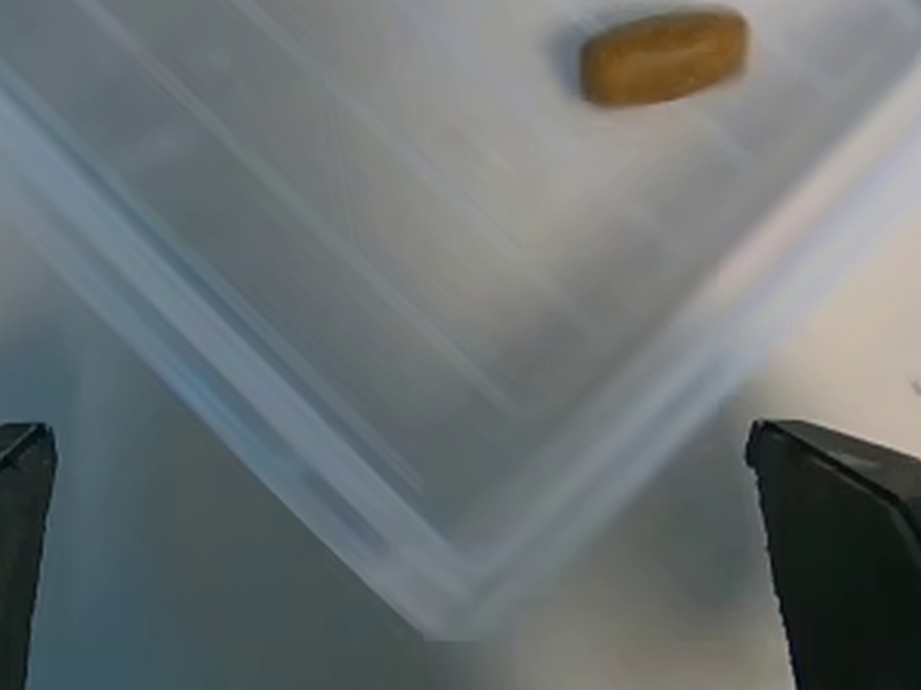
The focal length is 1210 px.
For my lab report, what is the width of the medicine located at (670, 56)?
11 mm.
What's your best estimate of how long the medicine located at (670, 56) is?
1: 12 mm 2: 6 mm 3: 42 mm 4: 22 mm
4
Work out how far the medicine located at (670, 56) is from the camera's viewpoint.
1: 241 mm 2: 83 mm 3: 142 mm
3
